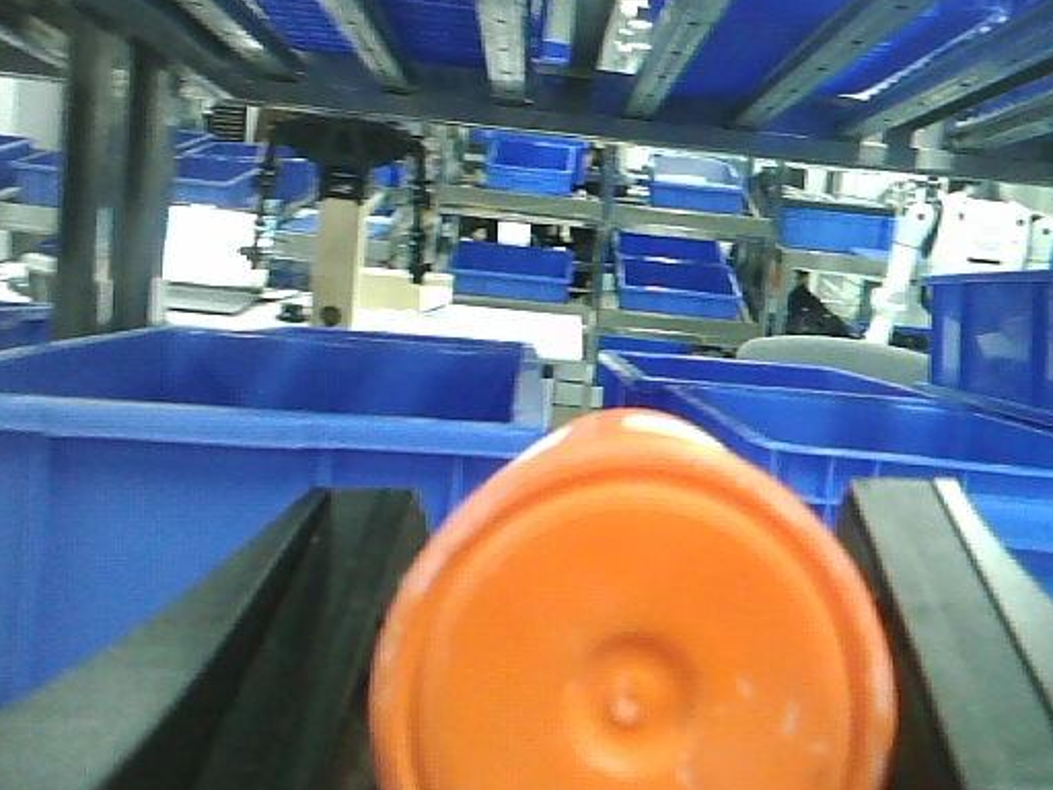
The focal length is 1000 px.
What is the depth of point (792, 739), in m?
0.084
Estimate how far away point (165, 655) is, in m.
0.083
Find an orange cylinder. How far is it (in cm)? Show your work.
Pixel: (638, 698)
Endpoints: (391, 604), (877, 604)
Apparent size = 877 - 391 = 486 px
Actual size ≈ 4.2 cm
Distance = focal length · actual size / apparent size = 1000 · 4.2 / 486 = 8.6 cm
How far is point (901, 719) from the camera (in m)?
0.085
